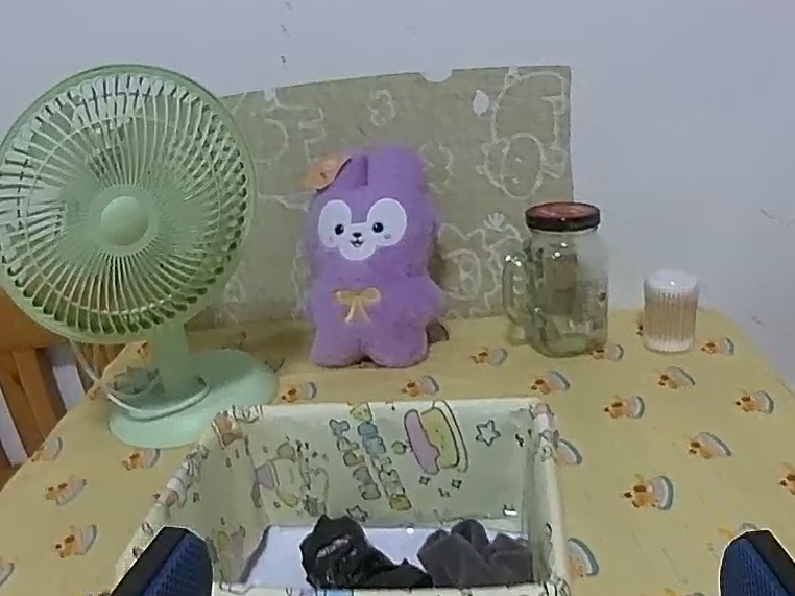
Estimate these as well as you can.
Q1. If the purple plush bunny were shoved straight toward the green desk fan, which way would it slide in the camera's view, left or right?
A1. left

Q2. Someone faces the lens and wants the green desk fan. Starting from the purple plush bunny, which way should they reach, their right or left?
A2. right

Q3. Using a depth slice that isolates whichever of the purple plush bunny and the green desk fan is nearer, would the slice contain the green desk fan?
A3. yes

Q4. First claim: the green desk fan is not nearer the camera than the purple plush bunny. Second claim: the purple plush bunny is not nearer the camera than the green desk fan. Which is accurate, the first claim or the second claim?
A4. the second claim

